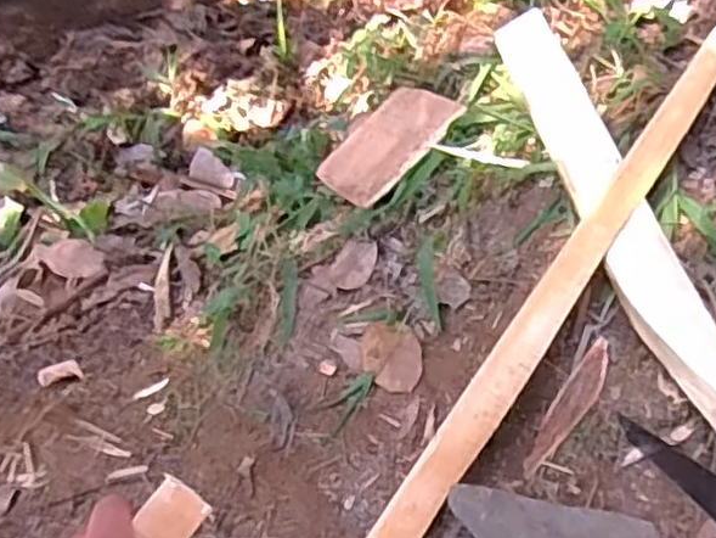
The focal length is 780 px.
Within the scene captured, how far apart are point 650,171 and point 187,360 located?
55.1 centimetres

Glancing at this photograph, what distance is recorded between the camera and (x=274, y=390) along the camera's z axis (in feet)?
2.76

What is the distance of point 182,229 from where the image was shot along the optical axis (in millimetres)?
1208

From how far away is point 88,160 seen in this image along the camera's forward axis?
143.6 centimetres

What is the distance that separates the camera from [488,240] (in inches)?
34.10

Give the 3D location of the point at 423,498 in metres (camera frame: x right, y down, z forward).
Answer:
(0.061, 0.207, 0.692)

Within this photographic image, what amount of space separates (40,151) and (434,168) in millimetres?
824

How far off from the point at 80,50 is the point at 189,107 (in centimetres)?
45.8

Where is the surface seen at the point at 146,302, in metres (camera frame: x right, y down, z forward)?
(-0.266, 0.045, 1.067)

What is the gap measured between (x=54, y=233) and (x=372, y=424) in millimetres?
701

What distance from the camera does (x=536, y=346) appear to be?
2.353 ft

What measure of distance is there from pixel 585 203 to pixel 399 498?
0.35 meters

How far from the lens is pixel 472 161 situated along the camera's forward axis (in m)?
0.91

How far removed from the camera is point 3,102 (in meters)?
1.58

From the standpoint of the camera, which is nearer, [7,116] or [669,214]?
[669,214]

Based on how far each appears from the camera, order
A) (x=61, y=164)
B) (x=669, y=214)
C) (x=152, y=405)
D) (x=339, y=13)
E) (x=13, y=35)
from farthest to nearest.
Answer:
(x=13, y=35), (x=339, y=13), (x=61, y=164), (x=152, y=405), (x=669, y=214)

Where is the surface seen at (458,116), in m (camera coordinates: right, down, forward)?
(0.130, -0.190, 0.973)

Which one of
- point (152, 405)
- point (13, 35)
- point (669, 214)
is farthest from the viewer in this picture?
point (13, 35)

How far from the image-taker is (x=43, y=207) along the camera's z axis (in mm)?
1320

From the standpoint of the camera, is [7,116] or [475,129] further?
[7,116]

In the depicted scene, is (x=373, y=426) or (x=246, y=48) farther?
(x=246, y=48)

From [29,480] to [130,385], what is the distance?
0.14 meters

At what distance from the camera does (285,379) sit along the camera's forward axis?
2.777ft
